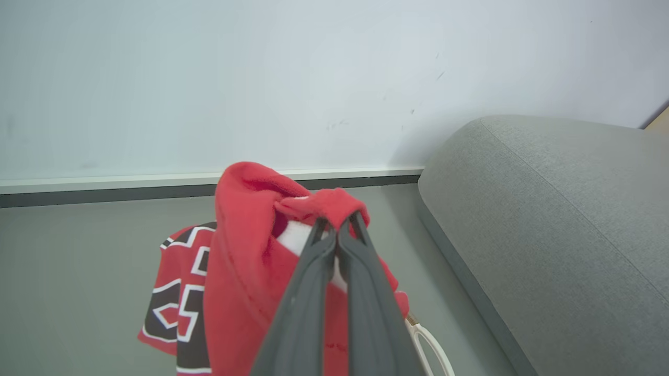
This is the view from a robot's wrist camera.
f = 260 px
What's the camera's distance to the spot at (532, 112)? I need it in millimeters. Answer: 722
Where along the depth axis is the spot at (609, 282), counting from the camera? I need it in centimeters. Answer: 31.6
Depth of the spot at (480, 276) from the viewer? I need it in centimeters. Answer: 47.4
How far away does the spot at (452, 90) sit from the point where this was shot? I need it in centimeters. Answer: 58.7
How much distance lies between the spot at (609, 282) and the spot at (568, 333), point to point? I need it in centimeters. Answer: 9.3
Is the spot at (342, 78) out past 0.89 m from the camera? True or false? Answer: False
